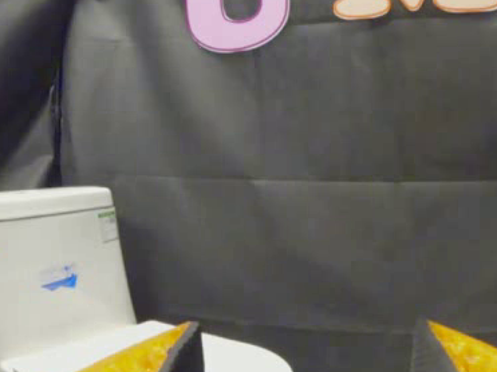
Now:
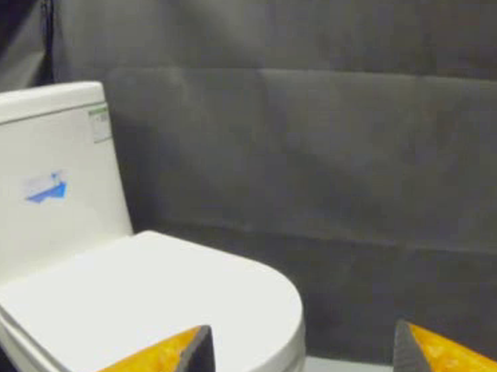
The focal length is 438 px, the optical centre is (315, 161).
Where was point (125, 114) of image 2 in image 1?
[129, 217]
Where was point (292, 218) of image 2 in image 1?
[285, 312]
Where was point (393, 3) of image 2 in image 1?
[368, 114]
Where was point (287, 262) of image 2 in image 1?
[279, 347]
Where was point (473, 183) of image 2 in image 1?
[450, 273]
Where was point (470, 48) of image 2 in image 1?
[439, 152]
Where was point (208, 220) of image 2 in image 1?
[205, 314]
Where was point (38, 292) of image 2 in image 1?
[46, 362]
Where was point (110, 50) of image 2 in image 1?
[114, 157]
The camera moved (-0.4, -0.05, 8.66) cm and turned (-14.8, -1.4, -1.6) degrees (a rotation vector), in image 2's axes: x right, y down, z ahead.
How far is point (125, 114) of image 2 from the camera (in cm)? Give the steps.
In image 1: (129, 217)
Lens distortion: too large to triangulate
Estimated depth: about 89.5 cm
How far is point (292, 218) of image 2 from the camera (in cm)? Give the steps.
In image 1: (285, 312)
Lens distortion: too large to triangulate
Estimated depth: about 88.2 cm
